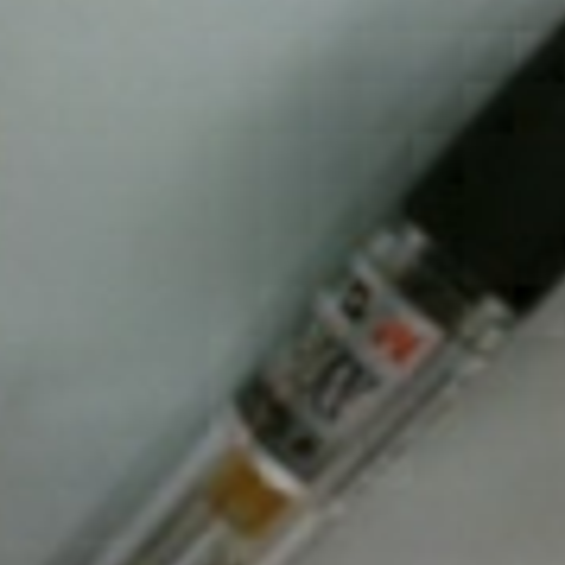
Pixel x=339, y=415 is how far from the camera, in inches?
Looks like 2.5 inches.

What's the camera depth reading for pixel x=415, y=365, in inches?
Somewhere near 2.4 inches.

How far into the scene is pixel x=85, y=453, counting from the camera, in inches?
About 3.1 inches from the camera.

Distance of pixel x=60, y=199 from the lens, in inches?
2.9 inches from the camera.

